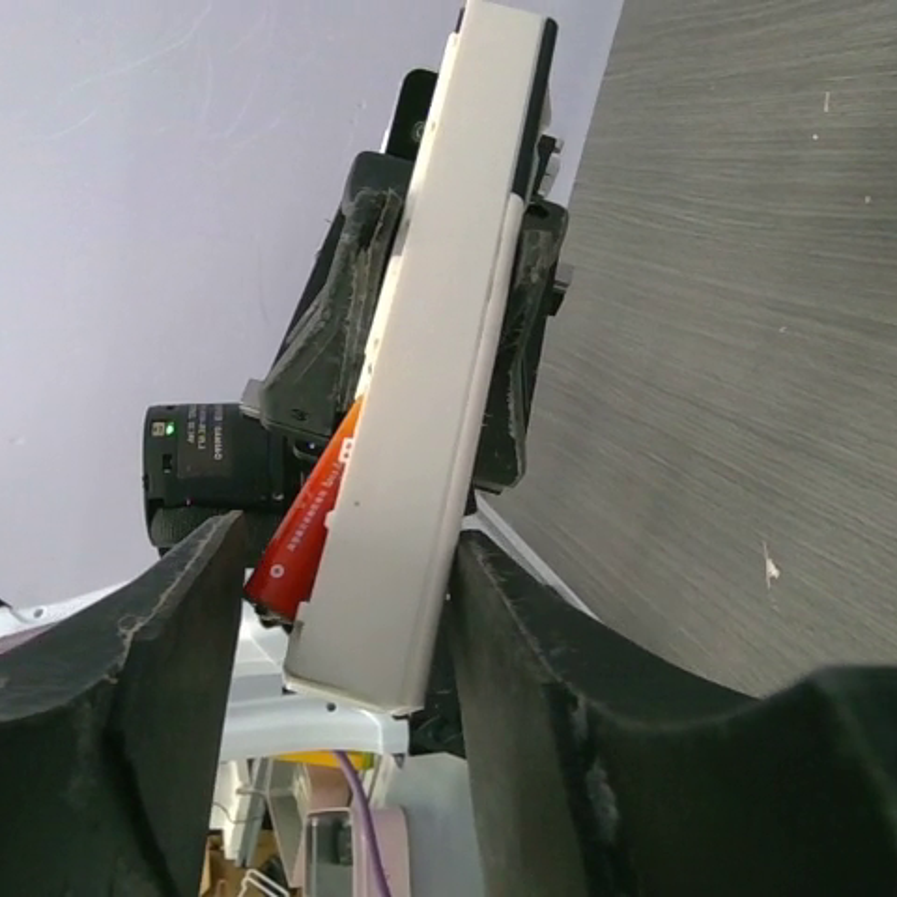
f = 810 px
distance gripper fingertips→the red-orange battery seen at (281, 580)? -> 0.020 metres.
